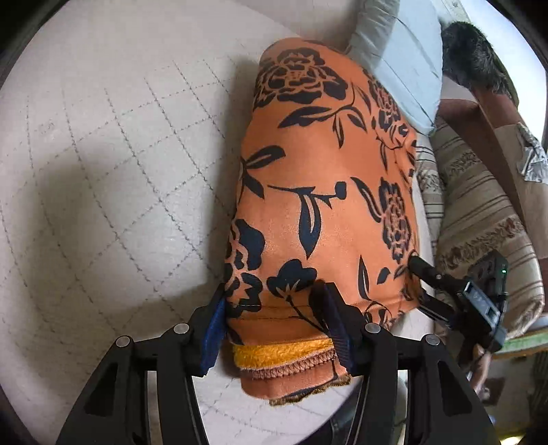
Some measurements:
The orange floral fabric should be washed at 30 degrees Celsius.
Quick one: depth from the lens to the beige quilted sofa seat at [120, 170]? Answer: 9.4 cm
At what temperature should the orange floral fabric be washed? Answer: It should be washed at 30 degrees Celsius.
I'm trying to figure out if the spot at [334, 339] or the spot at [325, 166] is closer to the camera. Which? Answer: The spot at [334, 339]
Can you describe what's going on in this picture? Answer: Black gripper fingers reach in from the bottom toward a folded orange cloth with a dark floral print, which lies on a pale quilted surface. Other fabrics, including light blue and patterned ones, are on the right, where another black mechanical device can also be seen.
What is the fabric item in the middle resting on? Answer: It is resting on a pale, quilted surface with stitched diagonal lines, which looks like a seat or couch.
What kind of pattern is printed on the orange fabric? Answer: Black flowers and leaves
